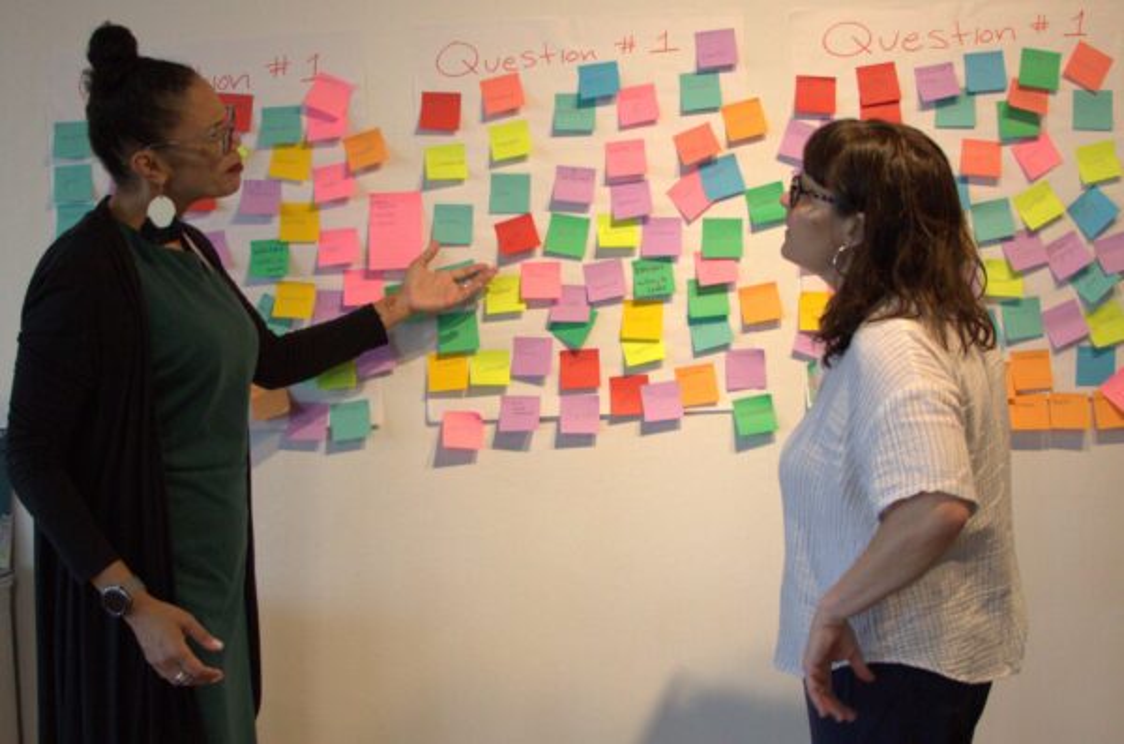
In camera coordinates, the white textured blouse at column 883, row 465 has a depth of 7 feet.
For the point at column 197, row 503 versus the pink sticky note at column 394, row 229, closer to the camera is the point at column 197, row 503.
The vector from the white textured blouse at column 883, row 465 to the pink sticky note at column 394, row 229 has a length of 4 feet.
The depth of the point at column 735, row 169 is 10 feet.
